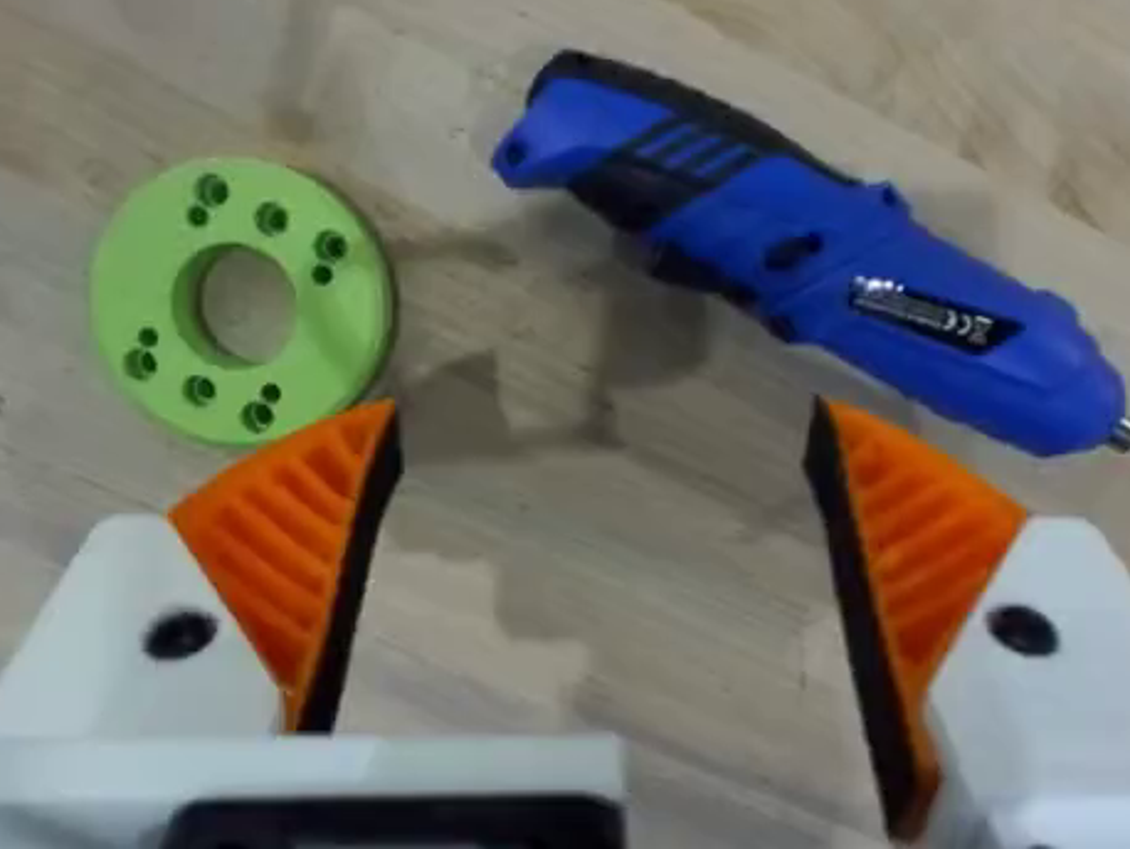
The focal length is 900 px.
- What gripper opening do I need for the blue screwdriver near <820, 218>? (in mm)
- Probably around 50 millimetres.
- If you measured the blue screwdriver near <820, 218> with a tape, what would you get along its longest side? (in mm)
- 188 millimetres end to end.
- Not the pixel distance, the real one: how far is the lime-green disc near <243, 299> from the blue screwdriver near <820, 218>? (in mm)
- I get 174 millimetres.
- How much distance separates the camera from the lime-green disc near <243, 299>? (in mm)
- That's 279 millimetres.
